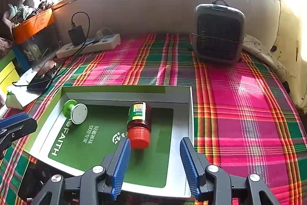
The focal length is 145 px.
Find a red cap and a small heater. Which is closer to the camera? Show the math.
Red cap: pixel (138, 137), depth ≈ 16.3 cm
Small heater: pixel (219, 32), depth ≈ 25.3 cm
Comparison: 16.3 < 25.3
Closer to the camera: red cap
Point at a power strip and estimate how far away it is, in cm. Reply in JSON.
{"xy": [89, 44], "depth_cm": 40.7}
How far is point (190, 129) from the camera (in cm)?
17.1
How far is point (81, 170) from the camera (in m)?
0.164
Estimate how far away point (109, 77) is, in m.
0.306
